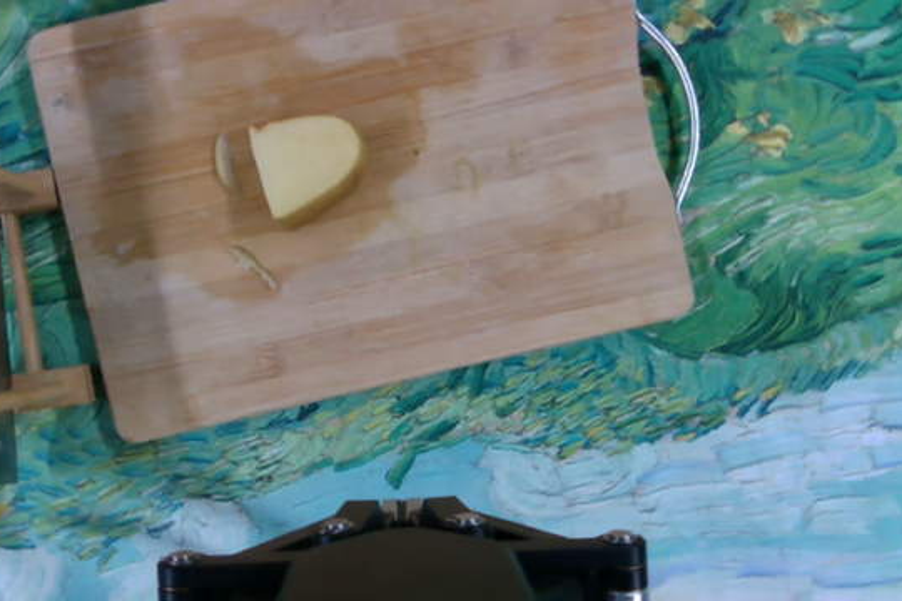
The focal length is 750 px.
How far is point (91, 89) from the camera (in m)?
0.42
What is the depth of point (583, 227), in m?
0.42
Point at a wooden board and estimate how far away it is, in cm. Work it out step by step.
Location: (496, 251)
Endpoints: (73, 240), (645, 111)
Size in the image = √((645 − 73)² + (240 − 111)²) = 586 px
Actual size ≈ 32.6 cm
Distance from the camera = focal length × actual size ÷ size in the image = 750 × 32.6 ÷ 586 = 41.7 cm
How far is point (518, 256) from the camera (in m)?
0.42
